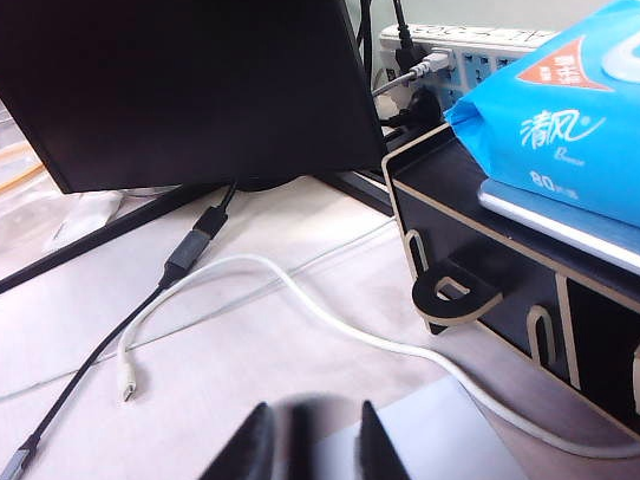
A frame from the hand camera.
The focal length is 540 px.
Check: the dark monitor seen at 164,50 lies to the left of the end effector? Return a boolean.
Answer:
true
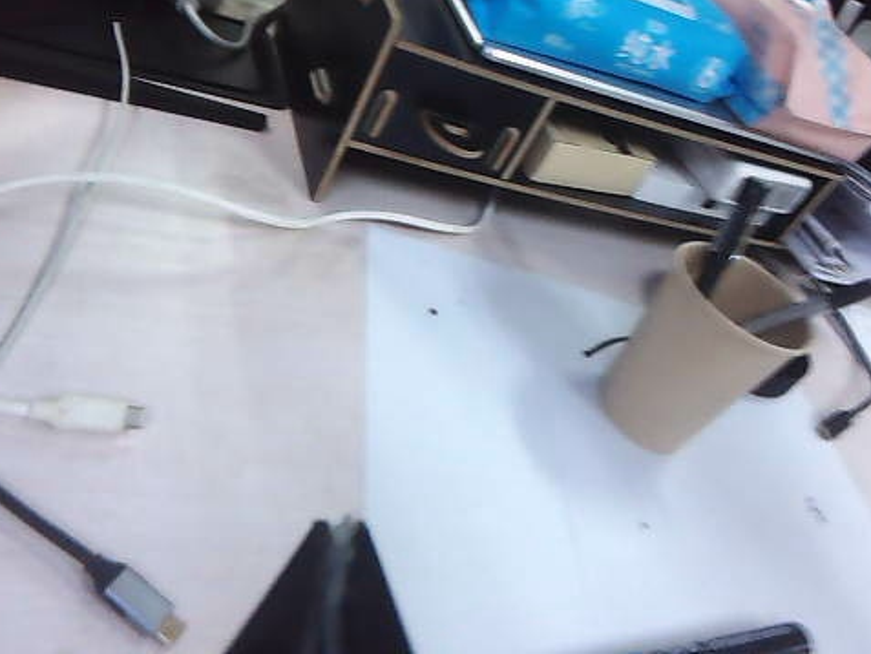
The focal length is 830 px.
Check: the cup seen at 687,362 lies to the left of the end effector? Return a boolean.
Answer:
false
